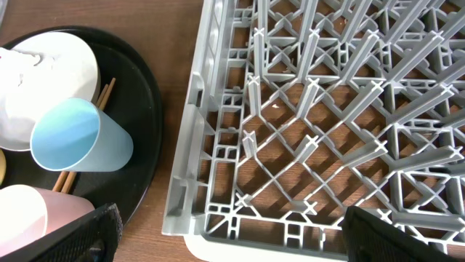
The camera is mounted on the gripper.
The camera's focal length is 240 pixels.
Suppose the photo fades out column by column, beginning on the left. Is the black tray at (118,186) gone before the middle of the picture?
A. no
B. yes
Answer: B
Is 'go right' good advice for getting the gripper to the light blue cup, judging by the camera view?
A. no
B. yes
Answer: A
